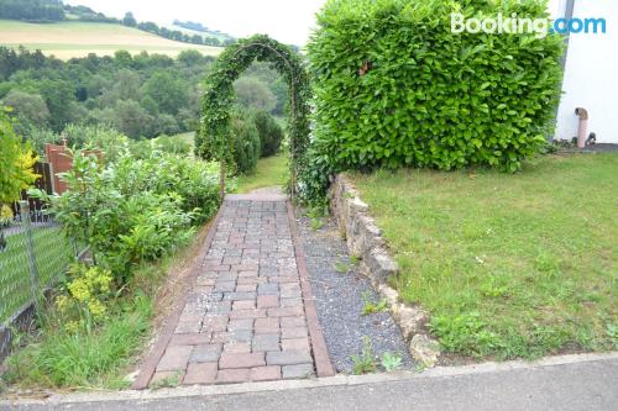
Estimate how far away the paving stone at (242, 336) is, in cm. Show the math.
Edges: (228, 336), (253, 336)
True span: about 18.1 cm
Span in the image = 253 - 228 = 25 px
Focal length: about 460 px
Depth = focal length * true span / span in the image = 460 * 18.1 / 25 = 333.0 cm
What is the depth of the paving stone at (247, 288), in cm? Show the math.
Edges: (235, 288), (256, 287)
True span: about 18.9 cm
Span in the image = sqrt((256 - 235)^2 + (288 - 287)^2) = 21 px
Depth = focal length * true span / span in the image = 460 * 18.9 / 21 = 414.0 cm
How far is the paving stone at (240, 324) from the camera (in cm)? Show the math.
Edges: (227, 325), (253, 324)
True span: about 19.5 cm
Span in the image = sqrt((253 - 227)^2 + (325 - 324)^2) = 26 px
Depth = focal length * true span / span in the image = 460 * 19.5 / 26 = 345.0 cm
